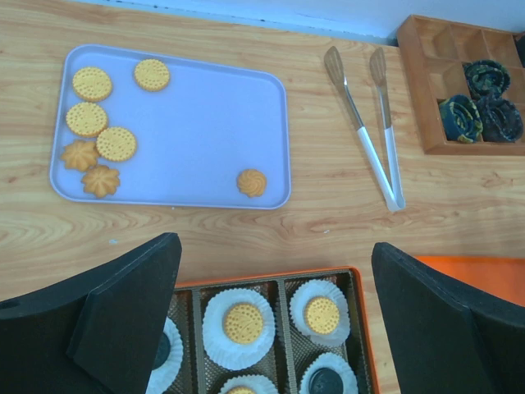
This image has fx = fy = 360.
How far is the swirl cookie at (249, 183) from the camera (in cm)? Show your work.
Real size ~ 4.1 cm
Edge pixels: (237, 183), (266, 183)
Size in the image = 266 - 237 = 29 px
Distance from the camera = focal length * real size / size in the image = 360 * 4.1 / 29 = 50.9 cm
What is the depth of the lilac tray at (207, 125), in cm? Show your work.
Real size ~ 31.4 cm
Edge pixels: (55, 122), (287, 131)
Size in the image = sqrt((287 - 55)**2 + (131 - 122)**2) = 232 px
Distance from the camera = focal length * real size / size in the image = 360 * 31.4 / 232 = 48.7 cm
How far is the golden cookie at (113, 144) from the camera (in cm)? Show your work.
Real size ~ 4.6 cm
Edge pixels: (97, 144), (135, 144)
Size in the image = 135 - 97 = 38 px
Distance from the camera = focal length * real size / size in the image = 360 * 4.6 / 38 = 43.6 cm
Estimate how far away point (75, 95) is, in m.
0.46
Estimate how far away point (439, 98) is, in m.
0.67
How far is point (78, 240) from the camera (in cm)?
42.0
